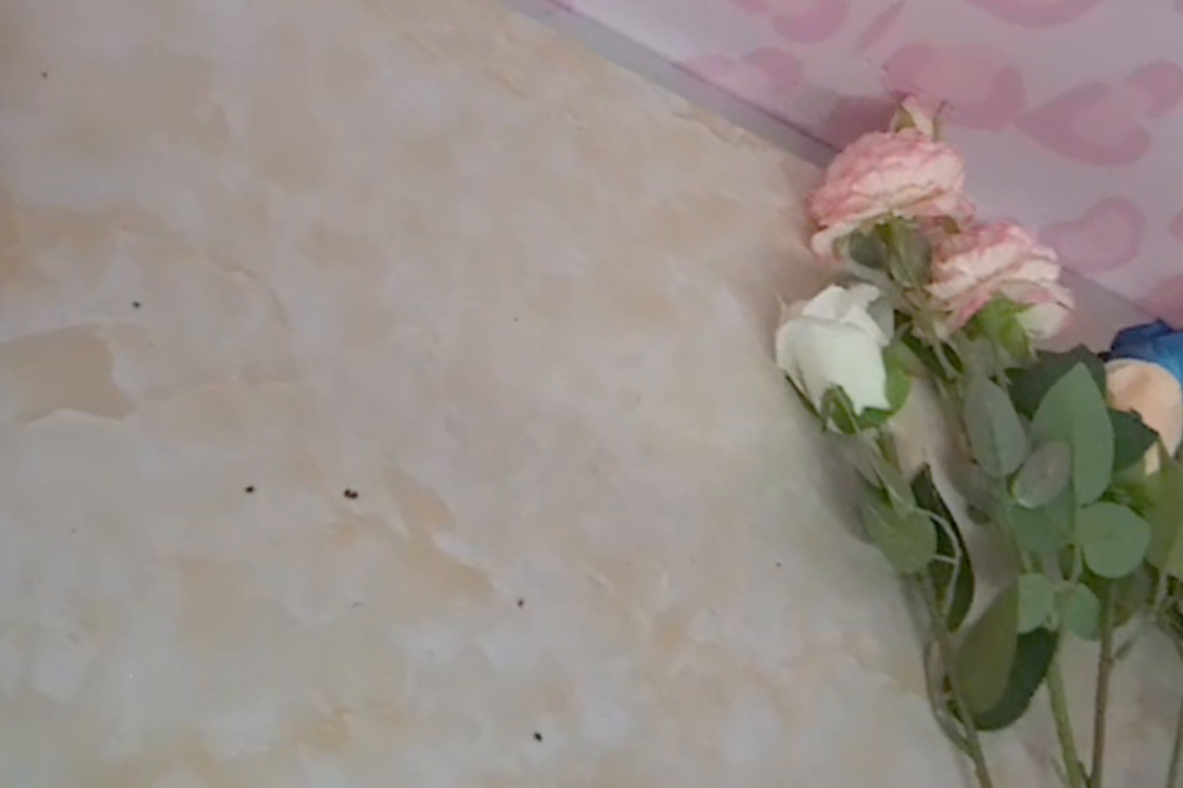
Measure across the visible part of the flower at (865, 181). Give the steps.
Real size ≈ 7.0 cm
Edge pixels: (806, 202), (956, 151)
Size in pixels = √((956 - 806)² + (202 - 151)²) = 158 px
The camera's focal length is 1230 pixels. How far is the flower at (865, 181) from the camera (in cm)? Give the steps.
Distance = focal length · real size / size in pixels = 1230 · 7.0 / 158 = 54.5 cm
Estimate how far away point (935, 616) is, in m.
0.492
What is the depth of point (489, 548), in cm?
41.3
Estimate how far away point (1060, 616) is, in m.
0.495
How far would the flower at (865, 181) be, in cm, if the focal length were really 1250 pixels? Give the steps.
Distance = focal length · real size / size in pixels = 1250 · 7.0 / 158 = 55.4 cm
